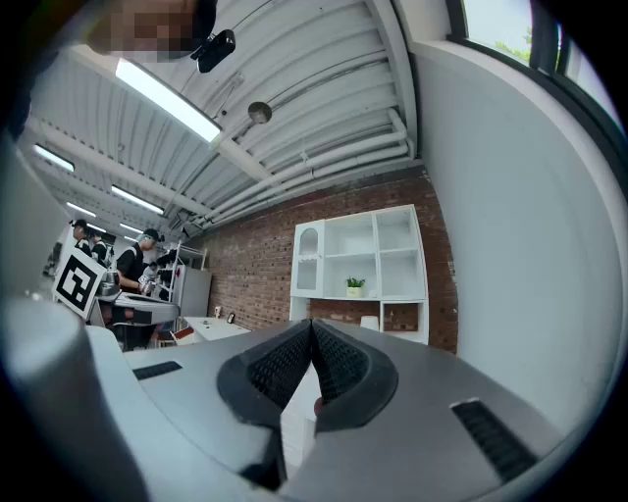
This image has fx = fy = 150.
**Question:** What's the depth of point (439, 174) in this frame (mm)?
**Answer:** 958 mm.

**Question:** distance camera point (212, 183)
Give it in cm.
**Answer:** 218.9 cm.

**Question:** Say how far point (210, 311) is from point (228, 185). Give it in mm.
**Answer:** 2298 mm.

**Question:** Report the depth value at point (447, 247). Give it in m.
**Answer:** 0.979 m.

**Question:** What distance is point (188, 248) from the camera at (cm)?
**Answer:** 273.3 cm.

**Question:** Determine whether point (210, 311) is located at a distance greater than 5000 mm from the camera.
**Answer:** No.

